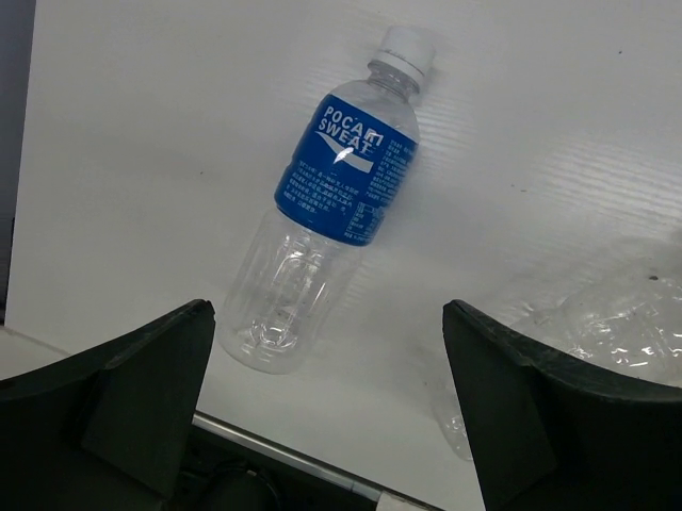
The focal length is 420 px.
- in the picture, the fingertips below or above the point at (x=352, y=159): Below.
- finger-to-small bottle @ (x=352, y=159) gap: 9.5 cm.
